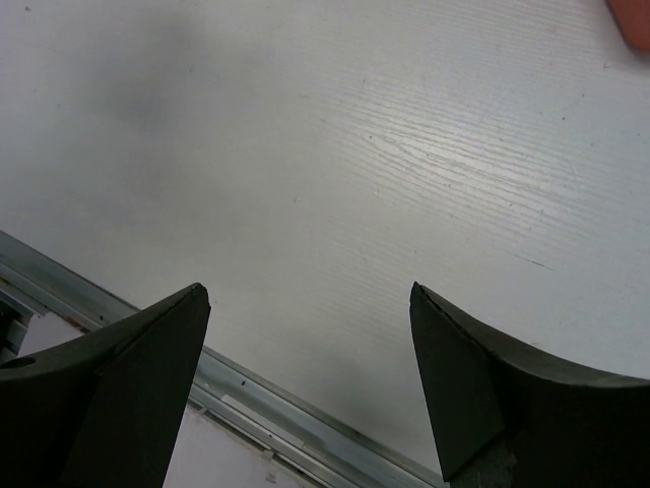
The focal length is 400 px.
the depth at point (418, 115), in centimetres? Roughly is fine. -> 27 cm, roughly.
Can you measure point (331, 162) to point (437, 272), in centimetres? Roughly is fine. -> They're about 11 cm apart.
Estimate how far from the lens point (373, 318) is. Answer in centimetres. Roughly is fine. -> About 28 cm.
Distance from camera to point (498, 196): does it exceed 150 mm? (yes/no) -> yes
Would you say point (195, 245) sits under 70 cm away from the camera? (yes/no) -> yes
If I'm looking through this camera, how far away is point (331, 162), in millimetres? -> Somewhere near 289 mm.
